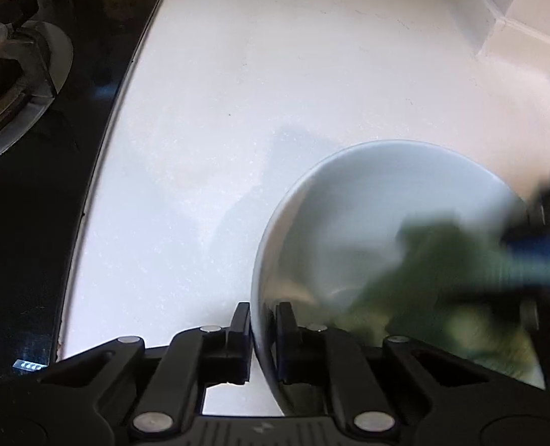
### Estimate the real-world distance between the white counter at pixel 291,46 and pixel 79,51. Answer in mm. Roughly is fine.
184 mm.

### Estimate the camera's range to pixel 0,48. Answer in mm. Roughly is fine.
187 mm.

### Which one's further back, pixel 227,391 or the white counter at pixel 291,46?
The white counter at pixel 291,46.

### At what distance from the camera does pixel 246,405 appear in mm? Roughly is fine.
171 mm.

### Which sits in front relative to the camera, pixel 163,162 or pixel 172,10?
Pixel 163,162.

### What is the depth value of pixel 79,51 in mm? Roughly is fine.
268 mm.

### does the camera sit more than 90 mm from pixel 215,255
Yes.

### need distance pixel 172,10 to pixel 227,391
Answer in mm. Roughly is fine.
327 mm.

